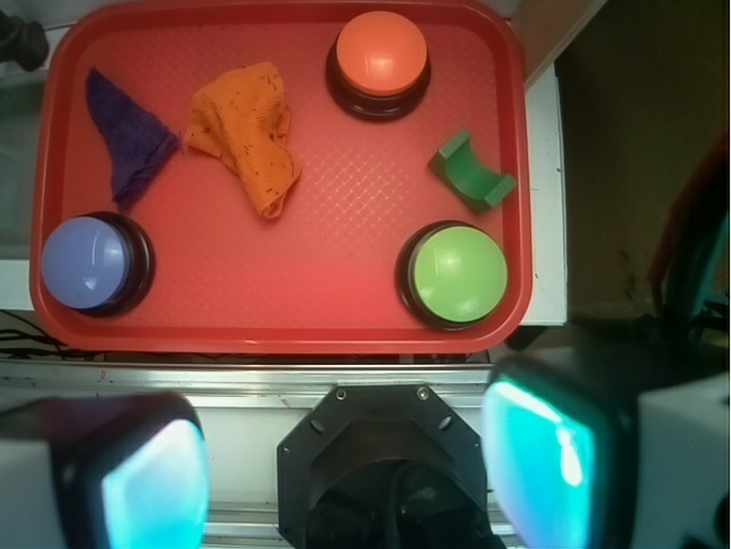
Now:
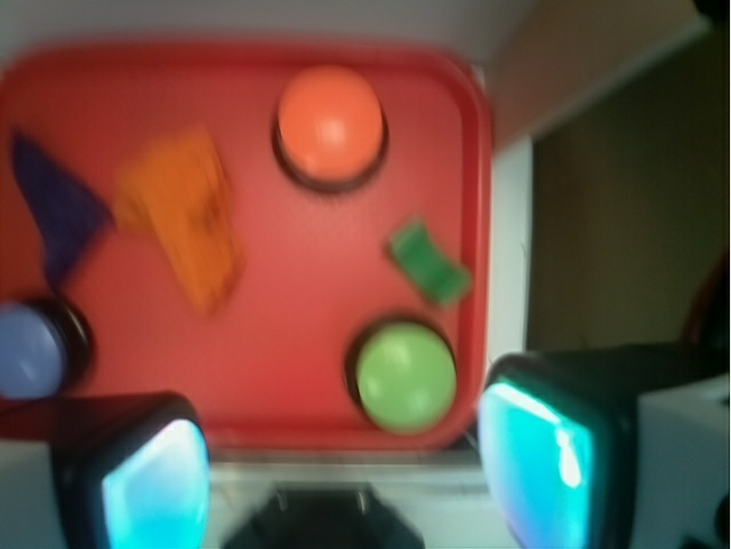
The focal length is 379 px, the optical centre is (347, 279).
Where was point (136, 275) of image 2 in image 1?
[202, 193]
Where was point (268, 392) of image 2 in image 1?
[326, 303]
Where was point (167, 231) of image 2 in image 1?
[240, 136]
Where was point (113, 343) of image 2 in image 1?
[178, 258]
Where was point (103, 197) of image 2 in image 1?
[173, 125]
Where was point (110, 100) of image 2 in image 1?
[181, 45]
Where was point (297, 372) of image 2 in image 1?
[353, 283]
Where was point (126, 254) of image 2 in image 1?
[193, 175]
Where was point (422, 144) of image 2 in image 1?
[459, 79]
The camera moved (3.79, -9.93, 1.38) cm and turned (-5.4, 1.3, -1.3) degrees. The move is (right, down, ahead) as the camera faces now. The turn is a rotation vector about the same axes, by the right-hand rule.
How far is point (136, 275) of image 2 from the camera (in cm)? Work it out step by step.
Match in image 1: (202, 193)
Lens distortion: small
Without the rotation = (202, 193) rotated by (5.4, -1.3, 1.3) degrees = (190, 150)
Shift in y = 150 − 275 = -125 px
Pixels from centre = 150 − 279 = -129 px
Depth = (focal length × move down − pixels from centre × move ahead) ÷ shift = (379 × (-9.93) − (-129) × 1.38) ÷ (-125) = (-3763.47 − (-178.02)) ÷ (-125) = -3585.45 ÷ (-125) = 28.7 cm
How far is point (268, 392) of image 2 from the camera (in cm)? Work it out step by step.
Match in image 1: (326, 303)
Lens distortion: small
Without the rotation = (326, 303) rotated by (5.4, -1.3, 1.3) degrees = (317, 267)
Shift in y = 267 − 392 = -125 px
Pixels from centre = 267 − 279 = -12 px
Depth = (focal length × move down − pixels from centre × move ahead) ÷ shift = (379 × (-9.93) − (-12) × 1.38) ÷ (-125) = (-3763.47 − (-16.56)) ÷ (-125) = -3746.91 ÷ (-125) = 30.0 cm
